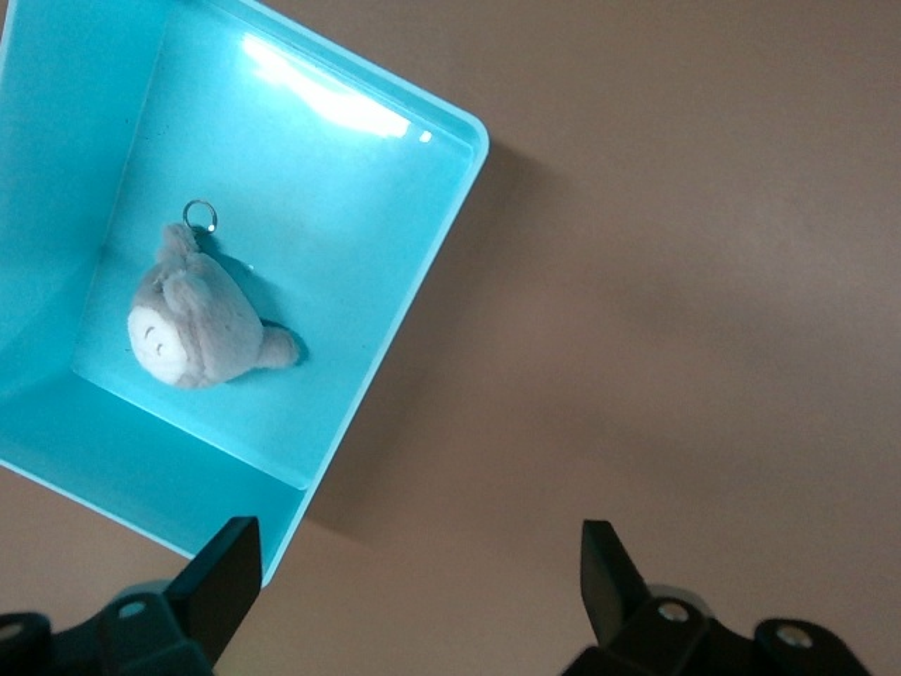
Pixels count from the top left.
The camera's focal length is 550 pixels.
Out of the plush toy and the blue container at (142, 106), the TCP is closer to the plush toy.
